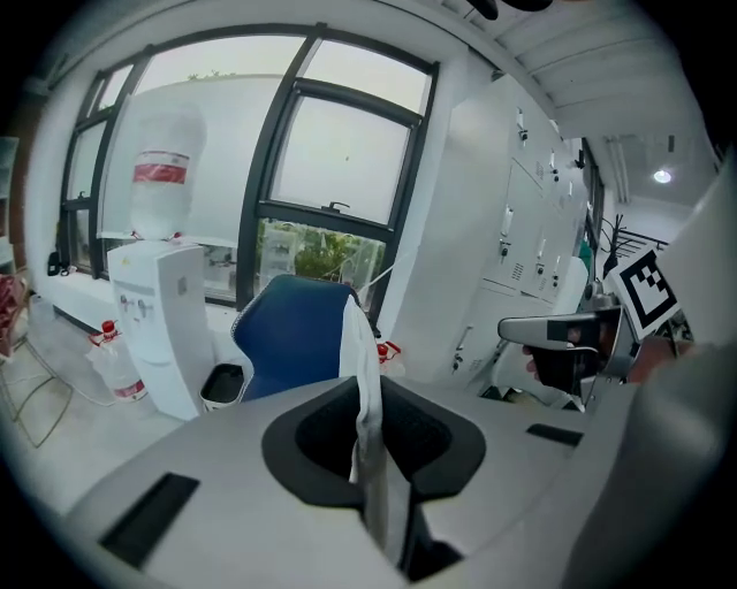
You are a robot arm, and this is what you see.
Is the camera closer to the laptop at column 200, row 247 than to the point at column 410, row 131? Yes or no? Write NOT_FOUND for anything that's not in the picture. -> NOT_FOUND
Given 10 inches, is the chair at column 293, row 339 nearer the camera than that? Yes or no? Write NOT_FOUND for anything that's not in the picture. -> no
